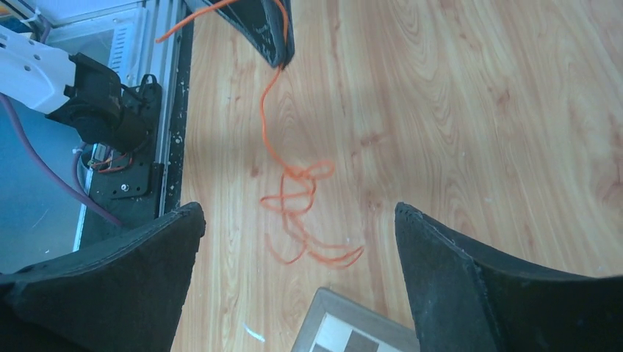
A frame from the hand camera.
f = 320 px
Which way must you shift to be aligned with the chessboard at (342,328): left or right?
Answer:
Right
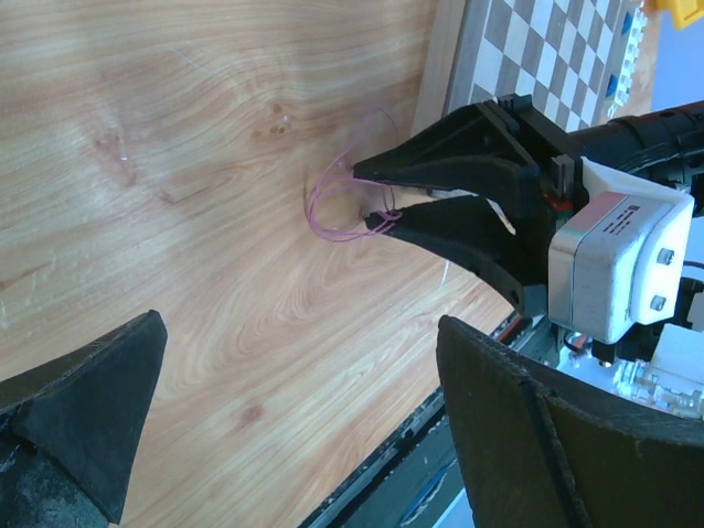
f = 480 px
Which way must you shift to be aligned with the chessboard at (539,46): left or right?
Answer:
Right
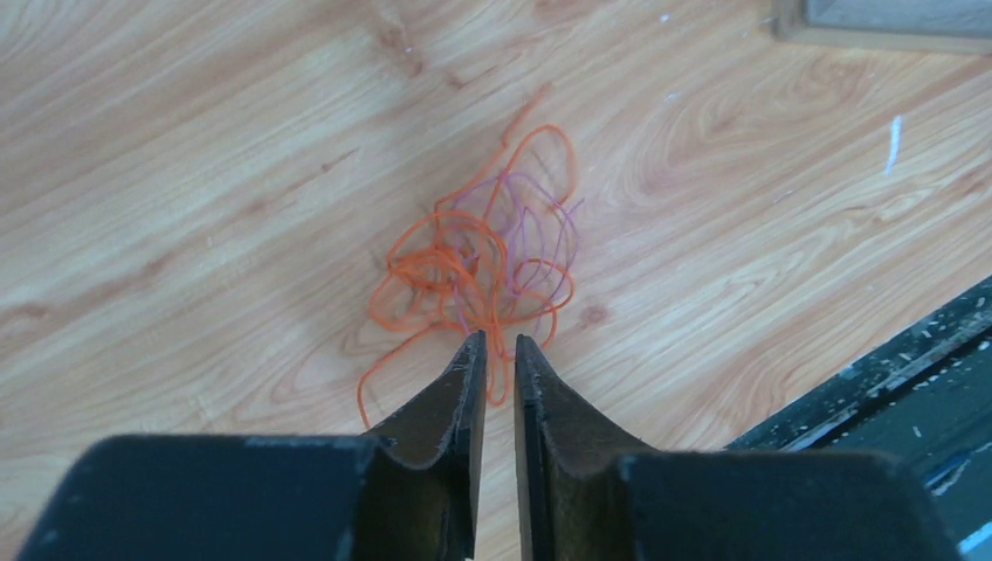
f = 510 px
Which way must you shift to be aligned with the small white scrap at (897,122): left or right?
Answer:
Right
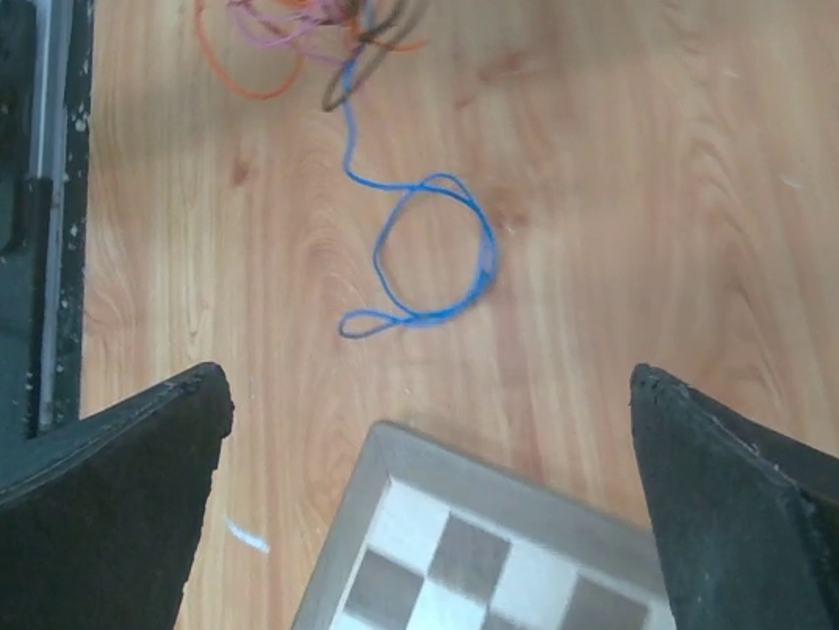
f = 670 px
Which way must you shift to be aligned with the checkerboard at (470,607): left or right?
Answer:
Right
